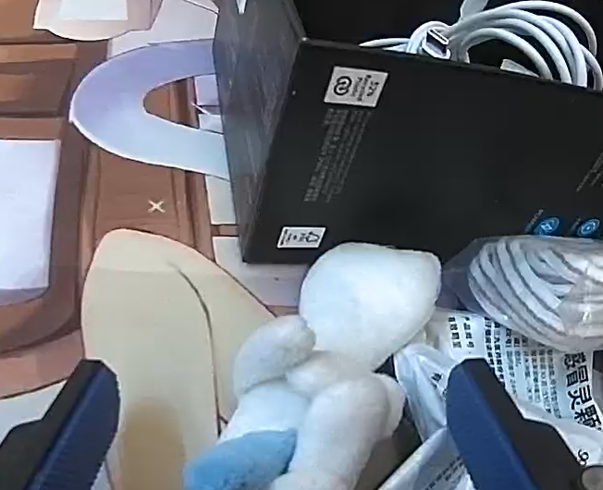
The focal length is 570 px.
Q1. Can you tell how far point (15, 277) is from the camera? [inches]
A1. Approx. 5.7 in.

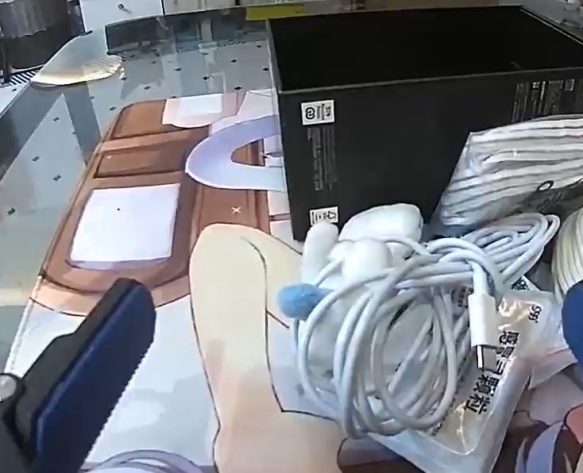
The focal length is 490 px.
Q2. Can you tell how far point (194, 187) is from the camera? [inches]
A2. Approx. 10.6 in.

